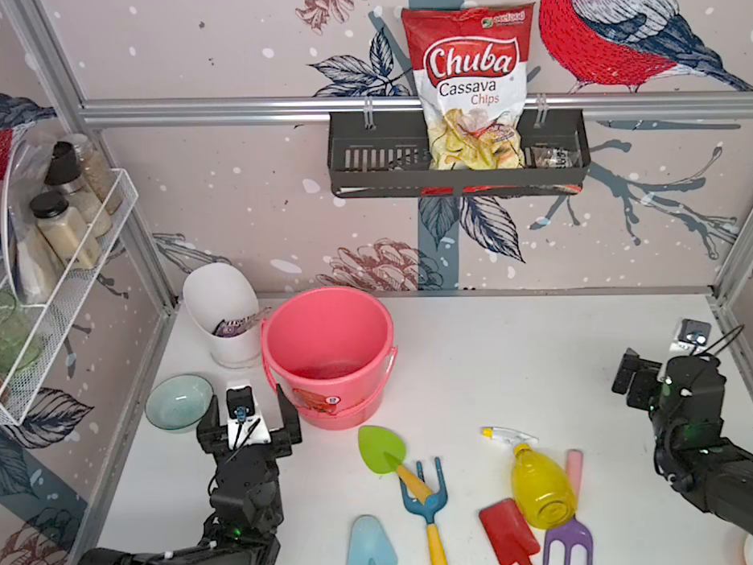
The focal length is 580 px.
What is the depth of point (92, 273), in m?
0.82
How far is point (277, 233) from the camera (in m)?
1.18
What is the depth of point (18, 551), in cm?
82.8
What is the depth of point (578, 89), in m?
0.97
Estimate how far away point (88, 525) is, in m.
0.97
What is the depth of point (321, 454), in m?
1.00
